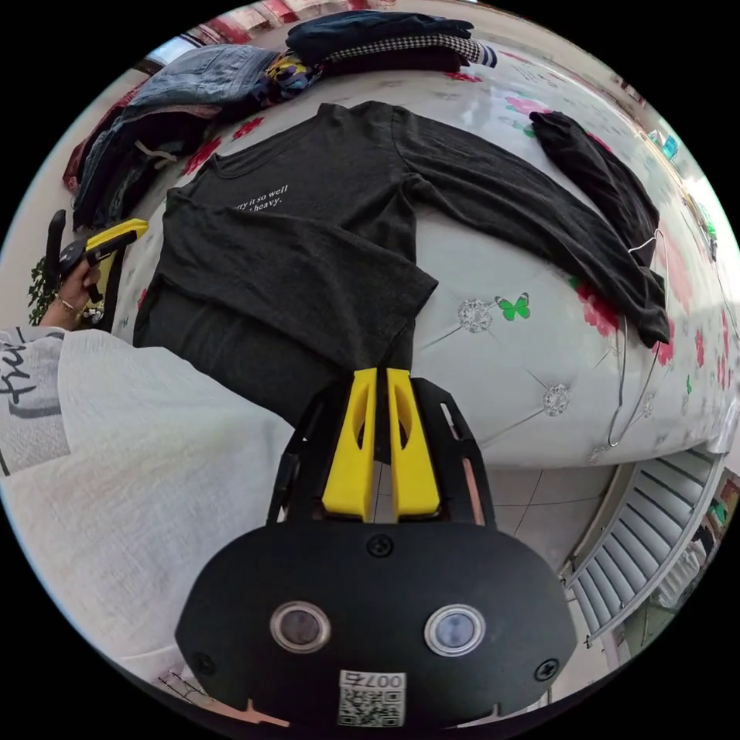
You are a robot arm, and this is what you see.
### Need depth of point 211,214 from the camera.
Around 23.4 centimeters.

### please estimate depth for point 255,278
Around 21.6 centimeters.

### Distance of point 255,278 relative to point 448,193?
Around 23.1 centimeters.

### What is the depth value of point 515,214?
Around 15.9 centimeters.

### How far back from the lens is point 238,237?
Around 21.6 centimeters.

